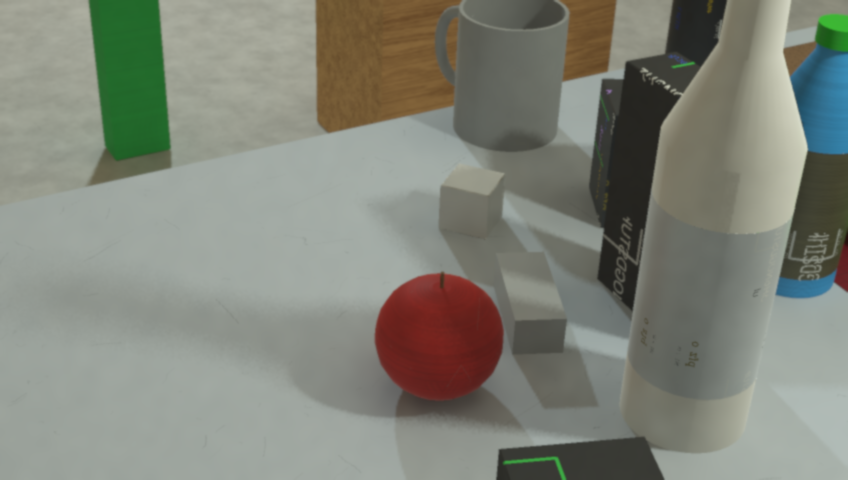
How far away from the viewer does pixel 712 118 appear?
0.630 meters

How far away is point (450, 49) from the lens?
2149 mm

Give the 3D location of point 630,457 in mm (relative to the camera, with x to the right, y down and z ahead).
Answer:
(111, 117, 675)

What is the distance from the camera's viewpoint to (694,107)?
0.638m

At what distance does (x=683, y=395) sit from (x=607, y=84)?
0.990 feet

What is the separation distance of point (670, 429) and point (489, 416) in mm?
106

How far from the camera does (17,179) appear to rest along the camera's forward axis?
2.177m

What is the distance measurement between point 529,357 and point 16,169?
162.5 cm

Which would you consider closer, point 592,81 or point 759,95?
point 759,95

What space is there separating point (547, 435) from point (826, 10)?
2525 millimetres

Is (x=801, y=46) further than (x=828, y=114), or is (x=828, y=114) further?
(x=801, y=46)

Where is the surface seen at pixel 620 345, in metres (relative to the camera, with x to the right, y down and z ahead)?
(0.128, 0.069, 0.813)

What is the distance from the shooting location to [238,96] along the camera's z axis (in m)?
2.488

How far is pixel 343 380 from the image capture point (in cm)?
77.2

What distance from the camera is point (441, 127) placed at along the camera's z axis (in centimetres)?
106.9

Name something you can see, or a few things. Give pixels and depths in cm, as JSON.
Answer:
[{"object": "mug", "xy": [506, 71], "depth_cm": 99.7}]

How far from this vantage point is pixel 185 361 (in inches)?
30.80

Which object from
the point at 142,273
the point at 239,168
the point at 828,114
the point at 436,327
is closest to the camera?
the point at 436,327
